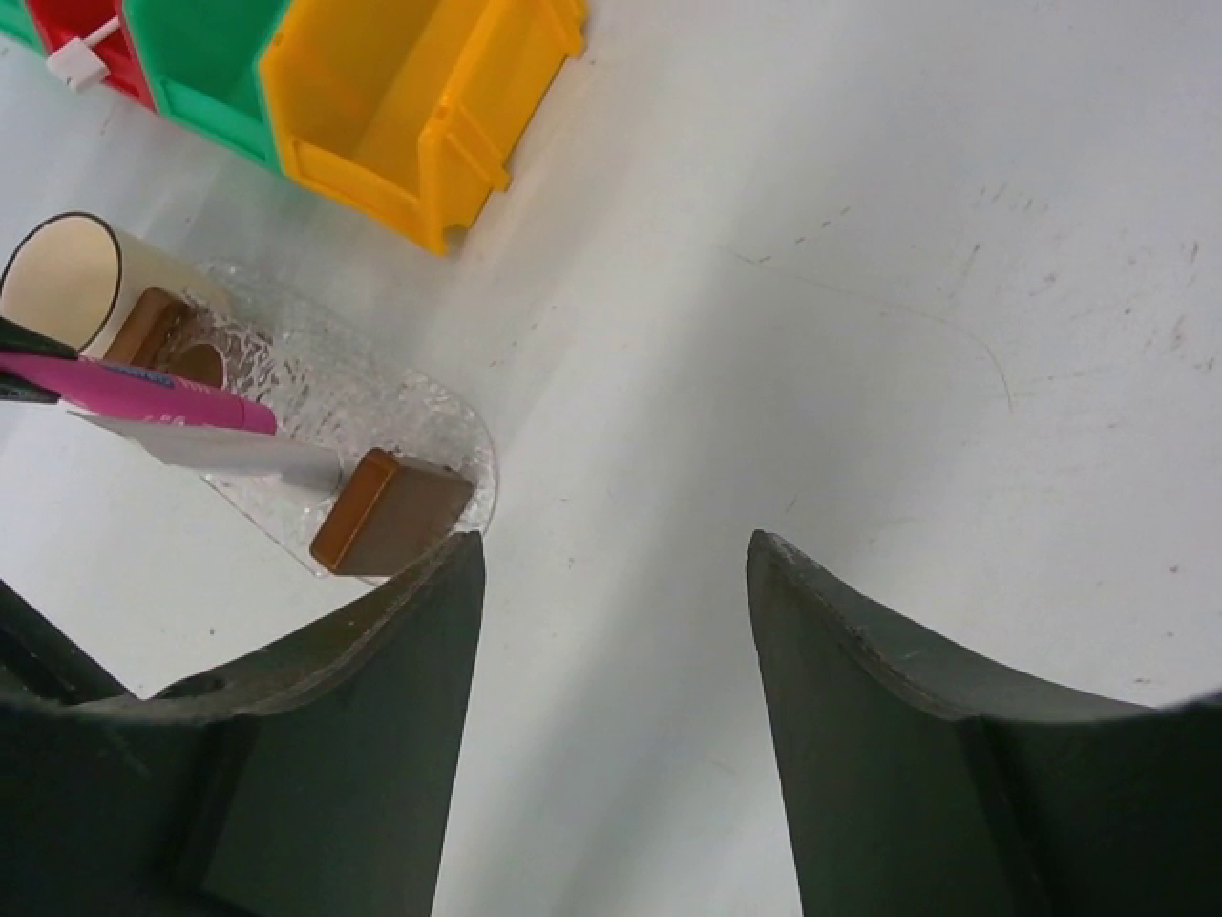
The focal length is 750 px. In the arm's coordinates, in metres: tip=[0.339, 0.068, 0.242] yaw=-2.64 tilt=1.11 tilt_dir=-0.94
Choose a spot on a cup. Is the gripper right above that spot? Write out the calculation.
Cup: pixel (73, 281)
Going straight down, the gripper lands at: (739, 589)
Gap right in the picture ≈ -0.368 m
Gap up in the picture ≈ 0.178 m
Picture right, in the arm's axes = (cos(yaw), sin(yaw)) = (cos(-2.64), sin(-2.64)) = (-0.877, -0.481)
Picture up, in the arm's axes = (-sin(yaw), cos(yaw)) = (0.481, -0.877)
Move = gap right · picture right + gap up · picture up = -0.368 · (-0.877, -0.481) + 0.178 · (0.481, -0.877) = (0.408, 0.021) m
Target = tip + move = (0.339, 0.068) + (0.408, 0.021) = (0.747, 0.089) m
Length of the move = √(0.408² + 0.021²) = 0.409 m
Lined up (within 0.02 m)? 0.409 ≥ 0.02, so no
